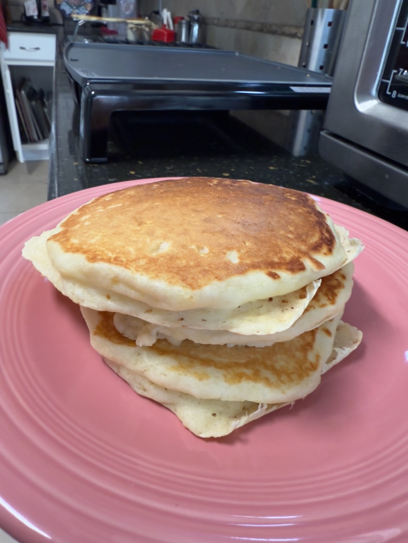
The segment joining the pancake at 188,245 and the spot at 67,451 has a length of 10.4 cm.
Relative to the camera, the pancake at 188,245 sits at a depth of 25.8 cm.
Between the spot at 341,110 and the stack of pancakes at 208,294, the more distant from the lens is the spot at 341,110.
The z-distance from the camera to the spot at 288,235 is 27.0 cm.
